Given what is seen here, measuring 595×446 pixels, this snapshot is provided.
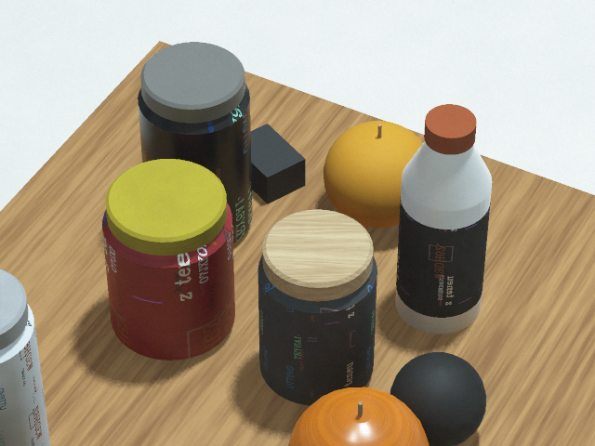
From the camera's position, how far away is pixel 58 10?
4.989 ft

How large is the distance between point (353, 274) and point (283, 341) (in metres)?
0.065

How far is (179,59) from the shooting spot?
128.0 cm

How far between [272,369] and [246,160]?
0.147 meters

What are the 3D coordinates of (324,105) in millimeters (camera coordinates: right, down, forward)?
(19, -82, 1444)

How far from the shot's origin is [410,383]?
119.3 centimetres

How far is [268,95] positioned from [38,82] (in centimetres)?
16.3

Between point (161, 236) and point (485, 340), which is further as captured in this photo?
point (485, 340)

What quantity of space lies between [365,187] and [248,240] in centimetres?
9.0

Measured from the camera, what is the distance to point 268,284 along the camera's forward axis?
119.5 centimetres

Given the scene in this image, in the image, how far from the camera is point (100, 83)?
4.796 feet

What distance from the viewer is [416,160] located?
121.9 cm

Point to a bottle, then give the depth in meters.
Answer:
(443, 225), 1.223 meters

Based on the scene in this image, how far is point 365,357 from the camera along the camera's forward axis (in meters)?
1.231

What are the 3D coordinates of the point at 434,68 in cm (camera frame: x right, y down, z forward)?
(9.8, -11.0, 147.4)

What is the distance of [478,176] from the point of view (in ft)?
3.989
